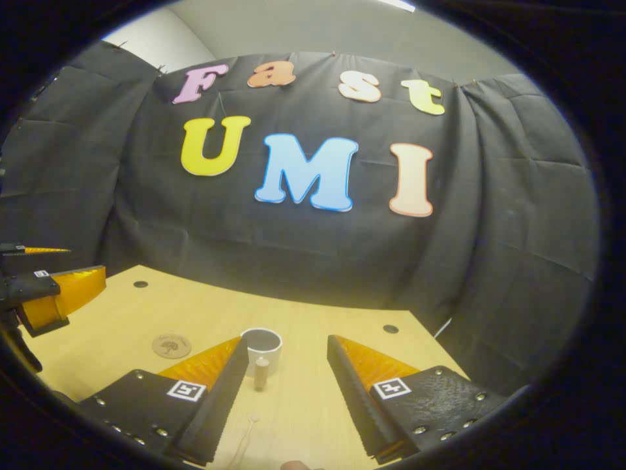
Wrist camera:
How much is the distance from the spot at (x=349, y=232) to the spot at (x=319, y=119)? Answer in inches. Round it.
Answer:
Around 18 inches.
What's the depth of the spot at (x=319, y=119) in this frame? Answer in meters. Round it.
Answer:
Around 0.64 meters.
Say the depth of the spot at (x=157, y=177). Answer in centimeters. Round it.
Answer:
Around 68 centimeters.
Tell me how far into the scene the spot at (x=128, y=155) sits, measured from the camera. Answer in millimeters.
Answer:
Around 659 millimeters.
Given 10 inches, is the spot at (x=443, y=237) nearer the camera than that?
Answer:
No.
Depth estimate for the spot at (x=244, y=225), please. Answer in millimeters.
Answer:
Around 691 millimeters.
